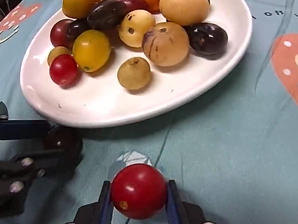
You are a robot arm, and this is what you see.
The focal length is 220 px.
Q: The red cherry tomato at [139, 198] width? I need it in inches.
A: Best guess: 1.1 inches.
